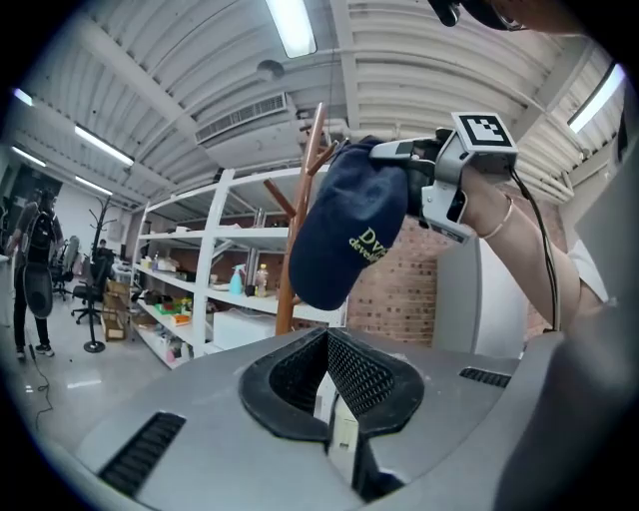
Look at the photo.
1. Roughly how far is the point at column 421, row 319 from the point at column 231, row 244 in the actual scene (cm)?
About 180.8 cm apart.
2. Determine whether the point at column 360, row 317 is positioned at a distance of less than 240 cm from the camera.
Yep
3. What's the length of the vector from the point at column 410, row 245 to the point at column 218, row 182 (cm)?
Looks like 190.2 cm.
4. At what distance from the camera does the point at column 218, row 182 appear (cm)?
116.8 cm or so.
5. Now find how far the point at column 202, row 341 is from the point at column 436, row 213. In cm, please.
Approximately 140.0 cm.
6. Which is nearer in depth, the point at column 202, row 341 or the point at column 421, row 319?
The point at column 202, row 341 is the nearer one.
